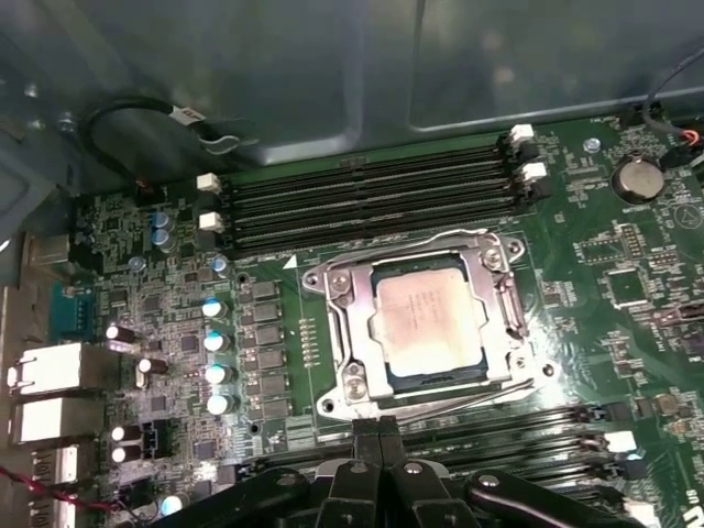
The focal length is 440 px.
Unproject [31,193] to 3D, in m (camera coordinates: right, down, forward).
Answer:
(-0.118, -0.028, 0.160)

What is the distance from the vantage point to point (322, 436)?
0.181m

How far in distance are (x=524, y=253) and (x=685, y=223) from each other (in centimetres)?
7.9

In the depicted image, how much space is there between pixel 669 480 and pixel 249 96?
0.228 m

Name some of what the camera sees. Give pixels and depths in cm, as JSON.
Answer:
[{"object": "locking levers", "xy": [514, 304], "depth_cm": 18.9}, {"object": "lowered cpu cover", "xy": [354, 330], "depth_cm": 18.9}]

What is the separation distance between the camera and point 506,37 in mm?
166

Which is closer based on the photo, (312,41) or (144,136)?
(312,41)

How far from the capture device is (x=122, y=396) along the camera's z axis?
0.189 meters

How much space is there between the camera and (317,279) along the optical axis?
202 millimetres

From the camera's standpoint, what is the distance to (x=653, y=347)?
0.611ft

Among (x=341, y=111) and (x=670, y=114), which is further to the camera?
(x=670, y=114)

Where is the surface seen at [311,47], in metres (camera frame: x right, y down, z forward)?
(-0.014, -0.080, 0.158)

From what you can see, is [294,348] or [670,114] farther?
[670,114]

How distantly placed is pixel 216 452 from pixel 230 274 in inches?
3.05

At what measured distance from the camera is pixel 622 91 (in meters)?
0.208

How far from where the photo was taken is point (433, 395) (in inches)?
7.18

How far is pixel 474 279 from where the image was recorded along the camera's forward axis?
0.627ft

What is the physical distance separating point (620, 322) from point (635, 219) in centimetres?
5.1
